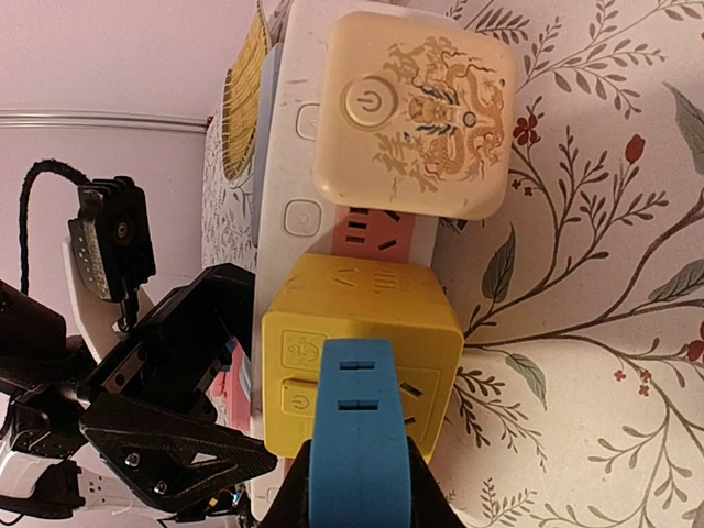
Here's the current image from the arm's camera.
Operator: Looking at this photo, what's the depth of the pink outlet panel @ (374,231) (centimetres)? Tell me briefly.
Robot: The pink outlet panel @ (374,231) is at a depth of 15.9 centimetres.
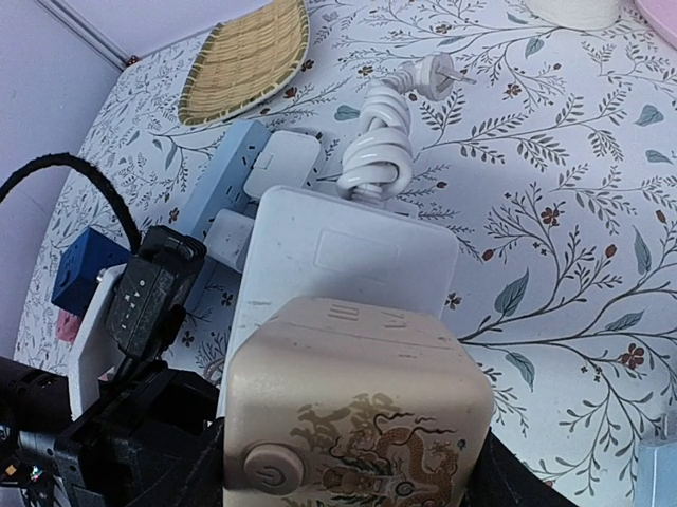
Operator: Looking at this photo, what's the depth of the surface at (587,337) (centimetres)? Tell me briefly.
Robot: The surface at (587,337) is at a depth of 17.8 centimetres.
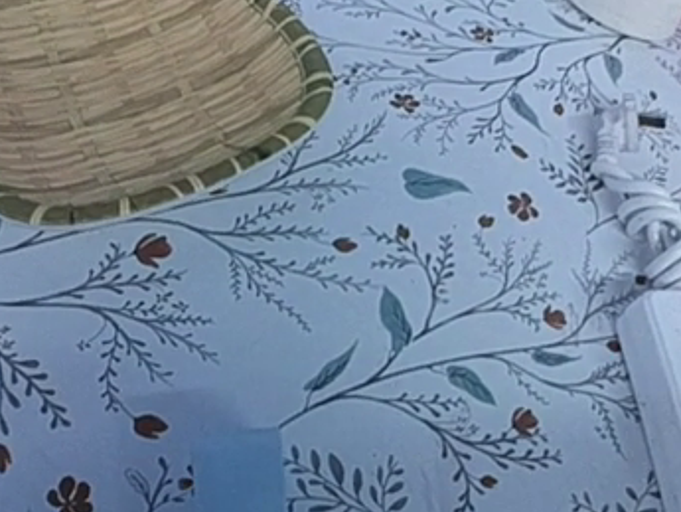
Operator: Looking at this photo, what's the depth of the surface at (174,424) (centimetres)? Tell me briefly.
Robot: The surface at (174,424) is at a depth of 23.1 centimetres.
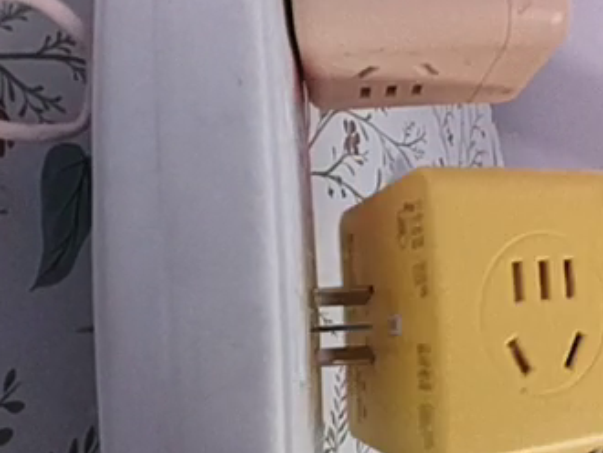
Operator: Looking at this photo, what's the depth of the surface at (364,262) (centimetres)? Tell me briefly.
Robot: The surface at (364,262) is at a depth of 13.0 centimetres.
